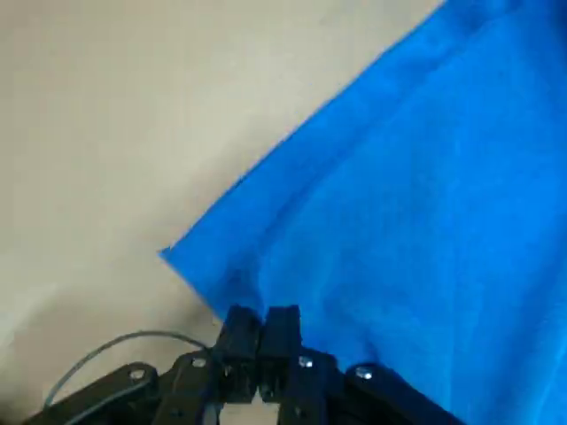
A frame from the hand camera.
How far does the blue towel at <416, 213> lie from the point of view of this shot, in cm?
About 23.0 cm.

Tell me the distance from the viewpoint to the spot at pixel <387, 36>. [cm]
About 21.6 cm.

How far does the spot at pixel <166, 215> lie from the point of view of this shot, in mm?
About 229 mm.

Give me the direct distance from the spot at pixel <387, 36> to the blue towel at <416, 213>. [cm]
About 11.6 cm.

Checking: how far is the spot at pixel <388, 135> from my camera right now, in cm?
About 22.1 cm.

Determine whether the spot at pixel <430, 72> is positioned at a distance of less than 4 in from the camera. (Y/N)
N.

